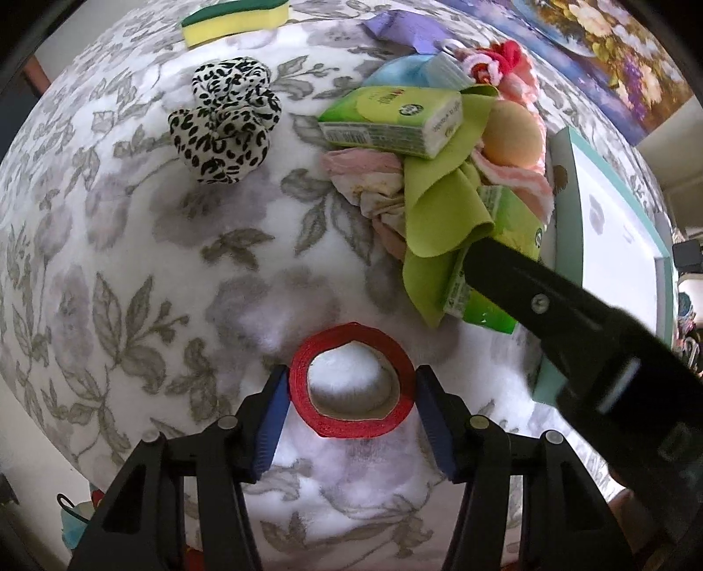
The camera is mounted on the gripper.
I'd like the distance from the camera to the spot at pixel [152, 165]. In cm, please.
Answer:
12.1
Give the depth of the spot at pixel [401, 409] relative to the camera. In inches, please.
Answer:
4.4
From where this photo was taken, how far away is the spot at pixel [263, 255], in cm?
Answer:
12.6
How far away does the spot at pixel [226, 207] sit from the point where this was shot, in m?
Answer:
0.126
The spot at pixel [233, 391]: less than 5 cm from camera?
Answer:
no
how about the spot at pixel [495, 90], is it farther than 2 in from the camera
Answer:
yes
